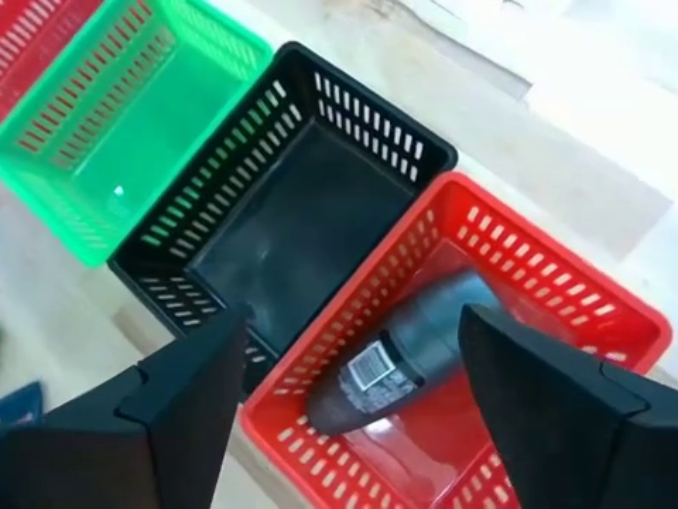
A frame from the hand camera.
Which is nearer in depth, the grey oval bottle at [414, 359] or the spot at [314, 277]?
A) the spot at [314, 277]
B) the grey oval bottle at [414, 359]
B

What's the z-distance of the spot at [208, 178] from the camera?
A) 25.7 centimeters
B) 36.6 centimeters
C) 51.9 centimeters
A

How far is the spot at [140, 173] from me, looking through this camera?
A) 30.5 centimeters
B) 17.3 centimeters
A

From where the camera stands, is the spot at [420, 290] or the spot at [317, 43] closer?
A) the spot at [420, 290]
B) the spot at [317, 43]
A

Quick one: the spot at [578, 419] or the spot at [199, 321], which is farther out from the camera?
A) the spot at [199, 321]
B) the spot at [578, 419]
A

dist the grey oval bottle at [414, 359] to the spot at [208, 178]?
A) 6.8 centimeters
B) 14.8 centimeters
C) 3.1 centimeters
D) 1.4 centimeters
B

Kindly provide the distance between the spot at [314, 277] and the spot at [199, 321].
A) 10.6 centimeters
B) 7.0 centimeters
B

